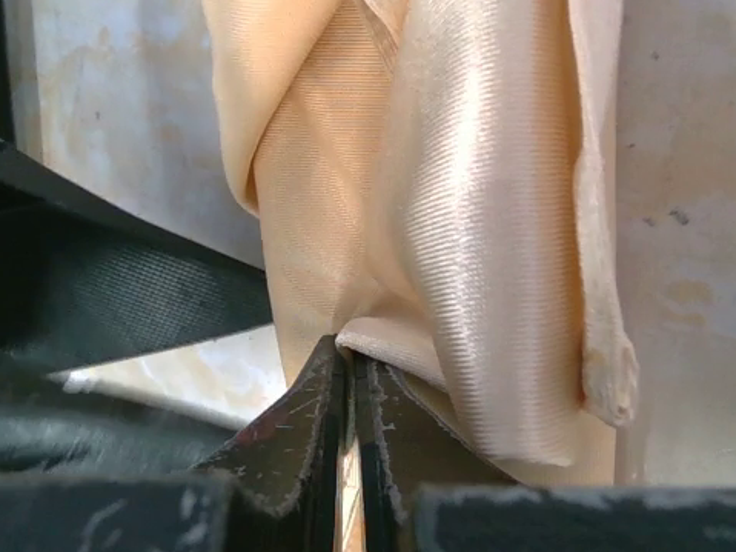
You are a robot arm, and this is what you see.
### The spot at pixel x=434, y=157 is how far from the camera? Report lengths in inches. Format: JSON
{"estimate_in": 4}

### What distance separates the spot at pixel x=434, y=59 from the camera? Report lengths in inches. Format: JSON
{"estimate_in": 4}

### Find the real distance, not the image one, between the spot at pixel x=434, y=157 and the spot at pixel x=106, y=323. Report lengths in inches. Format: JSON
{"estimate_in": 4}

